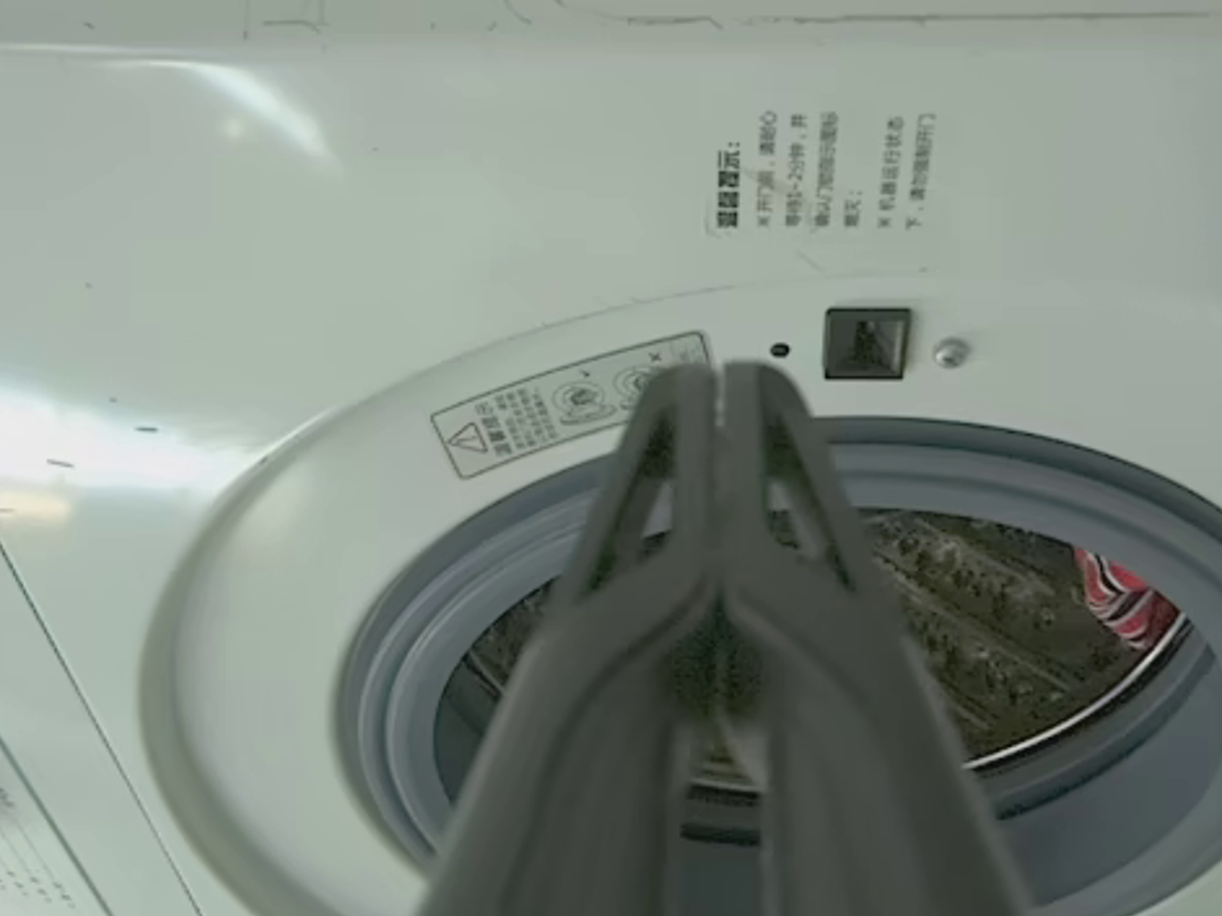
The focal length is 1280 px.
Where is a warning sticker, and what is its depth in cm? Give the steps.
Position in the image: (821, 169)
Edges: (708, 167), (936, 178)
Size in pixels = sqrt((936 - 708)**2 + (178 - 167)**2) = 228 px
Physical size ~ 5.1 cm
Distance from the camera = focal length * physical size / size in pixels = 1280 * 5.1 / 228 = 28.6 cm
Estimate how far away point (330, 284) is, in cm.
30.0
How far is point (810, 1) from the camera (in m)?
0.270
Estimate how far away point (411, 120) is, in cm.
27.3
